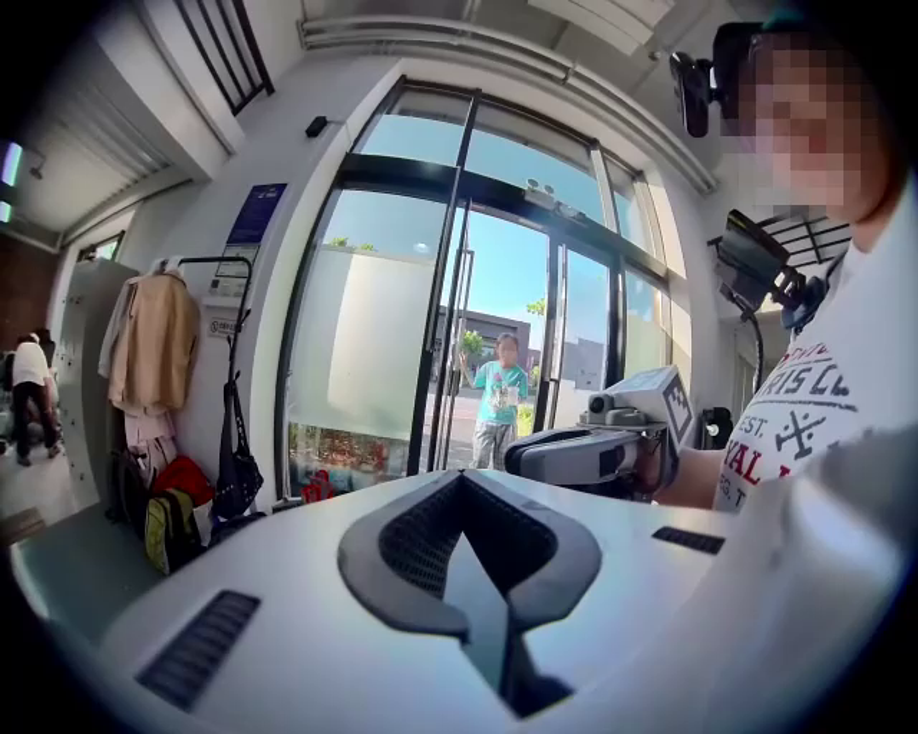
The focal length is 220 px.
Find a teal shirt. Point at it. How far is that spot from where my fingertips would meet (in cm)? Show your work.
Where the fingertips would meet: pixel (474, 466), depth ≈ 11.0 cm
Teal shirt: pixel (495, 409), depth ≈ 149.5 cm
Ahead = object depth - fingertip depth = 149.5 - 11.0 = 138.5 cm
Right of the fingertips ≈ 24.5 cm
Down from the fingertips ≈ 24.5 cm
Total distance = sqrt(ahead^2 + right^2 + down^2) = sqrt(138.5^2 + 24.5^2 + 24.5^2) = 142.8 cm
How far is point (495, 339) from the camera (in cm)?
150.7
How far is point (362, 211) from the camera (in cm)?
137.1
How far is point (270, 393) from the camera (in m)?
1.093
